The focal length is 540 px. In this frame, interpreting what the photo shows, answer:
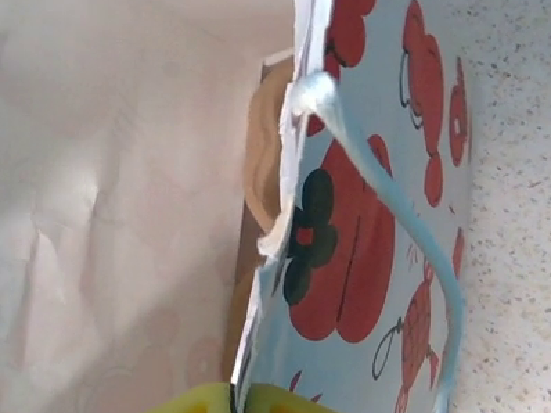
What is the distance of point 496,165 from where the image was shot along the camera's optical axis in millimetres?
319

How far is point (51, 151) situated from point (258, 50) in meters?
0.134

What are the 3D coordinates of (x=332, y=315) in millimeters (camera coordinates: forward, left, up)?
(113, -12, -22)

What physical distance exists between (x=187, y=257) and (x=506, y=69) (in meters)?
0.211

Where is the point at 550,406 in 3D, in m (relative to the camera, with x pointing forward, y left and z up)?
(0.299, -0.146, -0.107)

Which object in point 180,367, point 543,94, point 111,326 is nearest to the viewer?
point 111,326

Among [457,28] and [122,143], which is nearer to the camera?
[122,143]

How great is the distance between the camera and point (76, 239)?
219 mm

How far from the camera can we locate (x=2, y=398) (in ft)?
0.619

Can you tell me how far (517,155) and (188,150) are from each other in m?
0.186

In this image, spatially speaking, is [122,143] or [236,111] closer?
[122,143]

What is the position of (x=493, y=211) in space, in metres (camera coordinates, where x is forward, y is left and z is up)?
(0.317, -0.123, -0.003)

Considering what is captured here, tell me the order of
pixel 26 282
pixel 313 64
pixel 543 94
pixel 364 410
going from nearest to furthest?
pixel 313 64
pixel 364 410
pixel 26 282
pixel 543 94

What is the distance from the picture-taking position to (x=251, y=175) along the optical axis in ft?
0.986

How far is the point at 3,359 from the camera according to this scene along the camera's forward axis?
191mm

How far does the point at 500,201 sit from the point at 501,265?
0.118 ft

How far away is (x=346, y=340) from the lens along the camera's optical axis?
121mm

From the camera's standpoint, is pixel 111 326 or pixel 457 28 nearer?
pixel 111 326

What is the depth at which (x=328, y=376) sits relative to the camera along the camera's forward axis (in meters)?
0.114

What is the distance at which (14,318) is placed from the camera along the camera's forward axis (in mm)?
197

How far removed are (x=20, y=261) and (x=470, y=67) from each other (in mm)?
268

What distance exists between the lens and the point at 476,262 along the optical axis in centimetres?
31.7

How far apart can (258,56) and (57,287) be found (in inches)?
6.52
